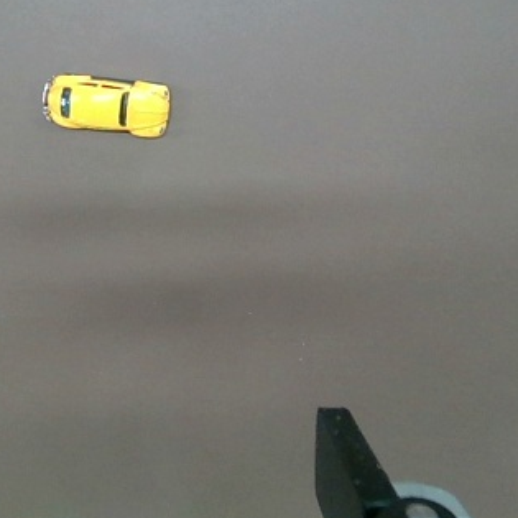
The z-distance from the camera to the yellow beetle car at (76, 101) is 535 millimeters.
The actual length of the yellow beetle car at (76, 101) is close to 107 millimeters.
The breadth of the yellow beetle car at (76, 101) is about 46 millimeters.
